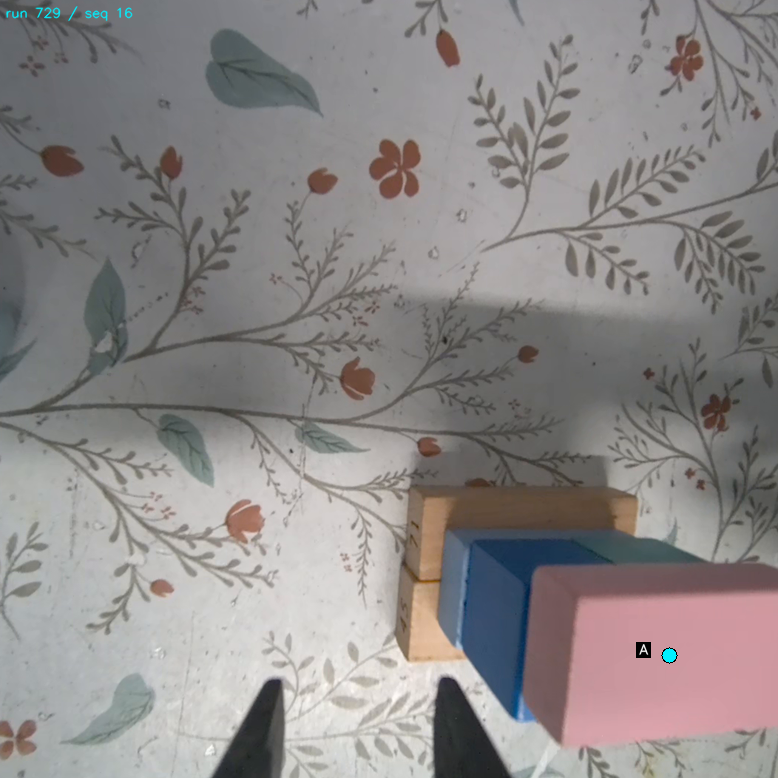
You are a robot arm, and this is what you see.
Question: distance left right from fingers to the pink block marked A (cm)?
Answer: 6.3 to the right

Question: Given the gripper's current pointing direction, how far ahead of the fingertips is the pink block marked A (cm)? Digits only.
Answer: 0.8

